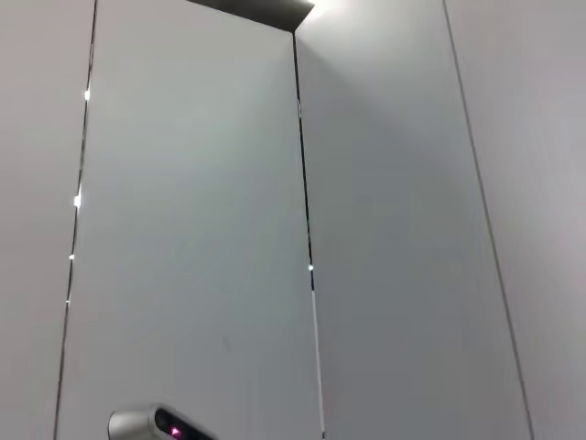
> So how far away from us is the point at (358, 269) in this picture?
A) 1341 mm B) 913 mm
B
> Tell me the distance from the viewpoint to the point at (143, 280).
A) 1957 mm B) 874 mm C) 1308 mm
B
> What is the direct line distance between the point at (59, 219) and the point at (447, 281)?
A) 997 mm B) 573 mm
B
> What's the distance to the point at (392, 412) from the camera position?
A) 800 mm B) 1594 mm
A
> What distance is the point at (205, 356) from the camera at?
A) 883 mm B) 562 mm
A
